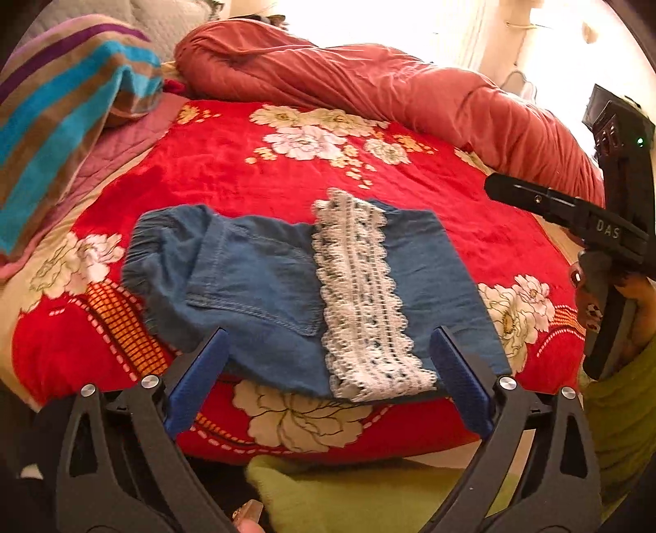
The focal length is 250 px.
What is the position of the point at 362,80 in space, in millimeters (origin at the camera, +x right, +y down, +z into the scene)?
(99, -513, 577)

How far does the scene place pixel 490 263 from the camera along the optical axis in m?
0.311

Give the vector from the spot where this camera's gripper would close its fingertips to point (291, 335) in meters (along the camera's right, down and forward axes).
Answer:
(-0.025, 0.016, 0.040)

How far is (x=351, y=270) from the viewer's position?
213 millimetres

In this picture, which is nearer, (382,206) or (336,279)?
(336,279)

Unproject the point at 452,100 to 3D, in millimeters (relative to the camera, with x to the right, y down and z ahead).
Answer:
(391, -507, 603)

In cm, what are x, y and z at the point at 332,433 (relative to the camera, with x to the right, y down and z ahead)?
(0.4, 12.5, 15.3)

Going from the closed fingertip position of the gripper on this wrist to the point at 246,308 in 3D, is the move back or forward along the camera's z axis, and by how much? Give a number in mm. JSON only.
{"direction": "forward", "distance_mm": 31}

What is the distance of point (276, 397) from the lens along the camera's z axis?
158mm

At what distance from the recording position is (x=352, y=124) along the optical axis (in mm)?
571

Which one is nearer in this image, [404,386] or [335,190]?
[404,386]

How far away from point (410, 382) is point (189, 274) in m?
0.170

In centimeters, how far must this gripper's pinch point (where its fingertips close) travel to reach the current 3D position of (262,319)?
5.4

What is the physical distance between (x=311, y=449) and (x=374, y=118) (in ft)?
2.402

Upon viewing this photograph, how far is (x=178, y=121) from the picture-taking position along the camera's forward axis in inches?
17.94

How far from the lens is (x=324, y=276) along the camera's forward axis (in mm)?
214

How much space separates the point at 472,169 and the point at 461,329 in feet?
1.796

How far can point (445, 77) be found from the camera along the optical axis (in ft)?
1.923

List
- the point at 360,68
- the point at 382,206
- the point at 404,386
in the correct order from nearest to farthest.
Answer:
1. the point at 404,386
2. the point at 382,206
3. the point at 360,68

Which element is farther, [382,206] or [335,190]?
[382,206]

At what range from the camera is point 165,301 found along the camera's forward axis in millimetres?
138

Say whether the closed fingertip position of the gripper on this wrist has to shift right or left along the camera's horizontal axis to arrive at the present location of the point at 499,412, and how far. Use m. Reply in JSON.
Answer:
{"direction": "right", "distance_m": 0.053}

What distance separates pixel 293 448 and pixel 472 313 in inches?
8.25

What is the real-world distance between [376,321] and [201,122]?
0.559 metres

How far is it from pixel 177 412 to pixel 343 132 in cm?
57.7

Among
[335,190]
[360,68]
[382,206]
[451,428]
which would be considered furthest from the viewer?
[360,68]

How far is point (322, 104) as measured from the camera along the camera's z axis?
0.621 metres
